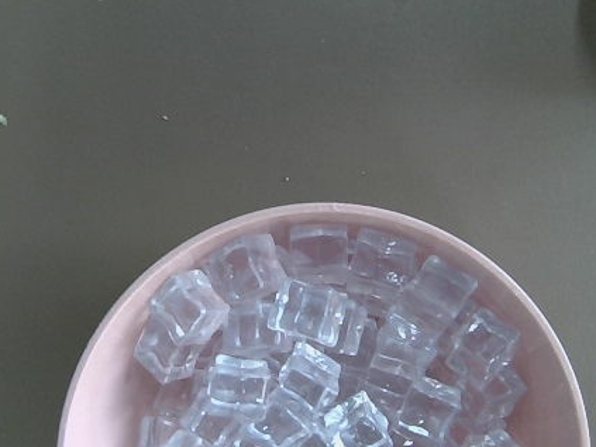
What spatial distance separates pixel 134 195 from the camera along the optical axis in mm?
335

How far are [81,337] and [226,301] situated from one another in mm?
112

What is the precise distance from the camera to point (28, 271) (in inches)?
13.14

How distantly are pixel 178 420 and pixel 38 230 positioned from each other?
0.128 m

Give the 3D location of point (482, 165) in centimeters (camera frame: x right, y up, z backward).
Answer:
(9.5, 3.0, -34.0)

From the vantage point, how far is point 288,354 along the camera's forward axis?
27.1 cm

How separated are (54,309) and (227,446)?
0.408 ft

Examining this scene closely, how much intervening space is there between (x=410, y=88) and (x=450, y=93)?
0.80 inches

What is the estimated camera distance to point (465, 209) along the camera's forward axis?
34.0 centimetres

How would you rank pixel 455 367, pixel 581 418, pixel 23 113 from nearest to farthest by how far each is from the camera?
pixel 581 418, pixel 455 367, pixel 23 113

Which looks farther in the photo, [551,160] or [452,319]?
[551,160]

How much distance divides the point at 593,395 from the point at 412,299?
147mm

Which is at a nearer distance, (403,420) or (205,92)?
(403,420)

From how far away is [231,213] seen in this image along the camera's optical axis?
1.104 ft

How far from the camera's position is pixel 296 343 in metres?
0.272

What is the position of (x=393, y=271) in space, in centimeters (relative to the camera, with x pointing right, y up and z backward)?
(3.9, -2.0, -26.5)

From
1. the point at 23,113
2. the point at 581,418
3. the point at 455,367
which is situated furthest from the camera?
the point at 23,113

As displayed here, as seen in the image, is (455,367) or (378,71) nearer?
(455,367)

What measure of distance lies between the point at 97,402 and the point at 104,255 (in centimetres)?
9.6

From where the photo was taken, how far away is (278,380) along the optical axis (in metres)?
0.270

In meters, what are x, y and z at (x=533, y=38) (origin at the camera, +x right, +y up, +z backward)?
(0.120, 0.094, -0.341)

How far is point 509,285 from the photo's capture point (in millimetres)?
240

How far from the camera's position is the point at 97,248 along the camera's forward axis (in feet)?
1.098
